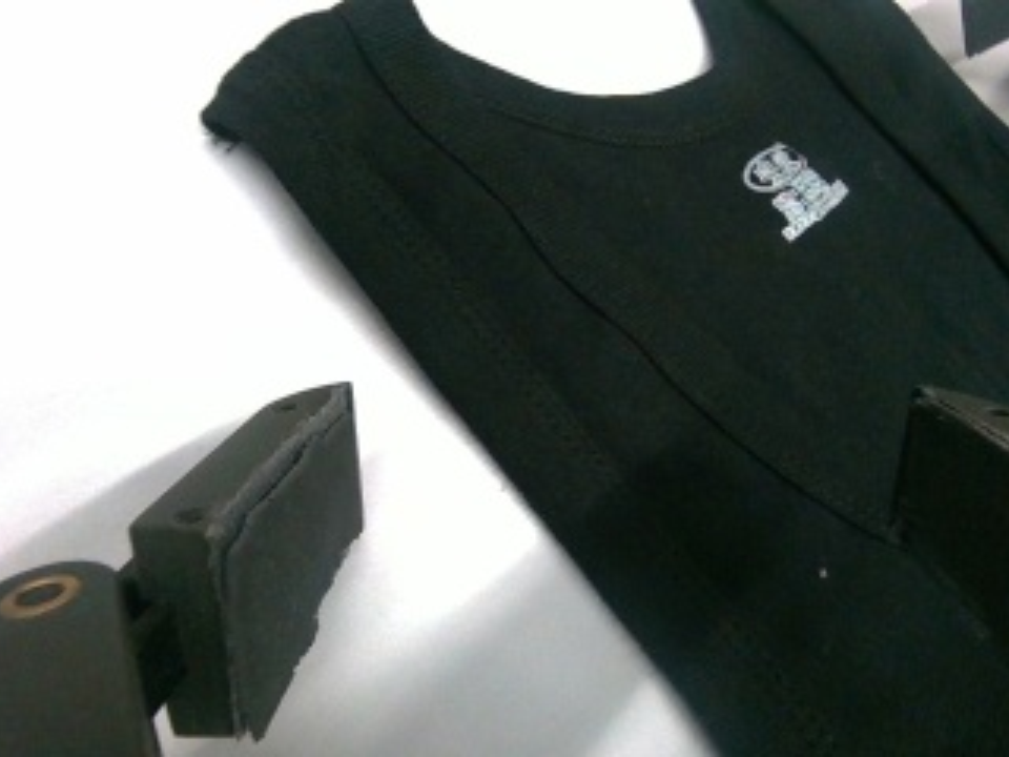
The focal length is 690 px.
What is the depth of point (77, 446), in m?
0.098
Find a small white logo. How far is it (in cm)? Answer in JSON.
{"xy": [789, 190], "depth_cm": 17.3}
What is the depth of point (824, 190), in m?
0.178
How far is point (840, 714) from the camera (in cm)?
11.2
